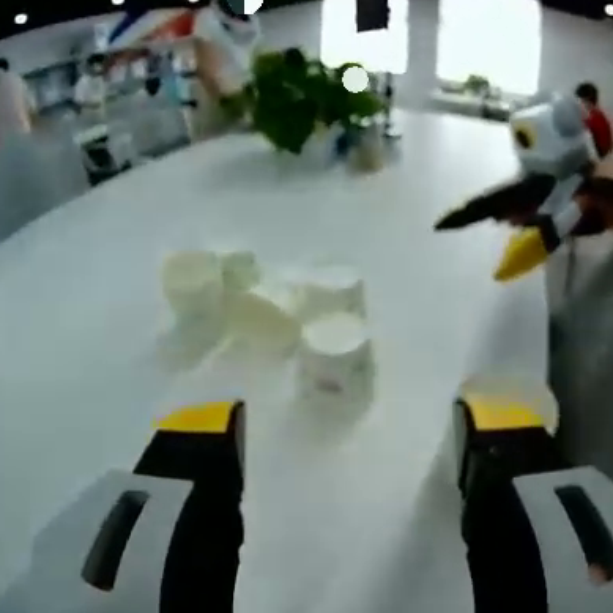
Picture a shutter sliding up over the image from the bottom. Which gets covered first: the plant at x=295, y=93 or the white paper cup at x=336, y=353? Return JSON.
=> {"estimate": "the white paper cup"}
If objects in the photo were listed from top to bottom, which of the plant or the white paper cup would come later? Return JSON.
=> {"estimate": "the white paper cup"}
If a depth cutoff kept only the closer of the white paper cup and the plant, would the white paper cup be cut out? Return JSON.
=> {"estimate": "no"}
